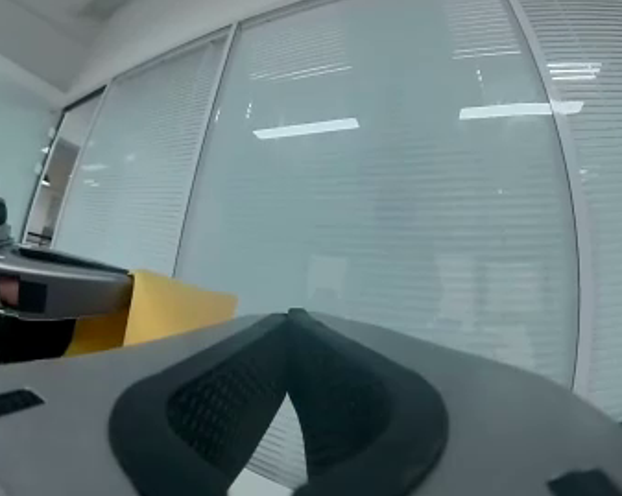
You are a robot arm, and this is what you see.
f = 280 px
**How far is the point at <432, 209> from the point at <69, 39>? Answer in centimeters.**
About 325.8 centimeters.

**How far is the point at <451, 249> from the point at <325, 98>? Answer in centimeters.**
About 52.8 centimeters.

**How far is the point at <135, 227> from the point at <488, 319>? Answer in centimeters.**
About 111.7 centimeters.

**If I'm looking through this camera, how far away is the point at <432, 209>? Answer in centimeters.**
Roughly 59.7 centimeters from the viewpoint.

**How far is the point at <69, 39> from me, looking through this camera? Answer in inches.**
I'd say 61.9 inches.

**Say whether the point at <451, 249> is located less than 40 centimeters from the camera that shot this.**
No

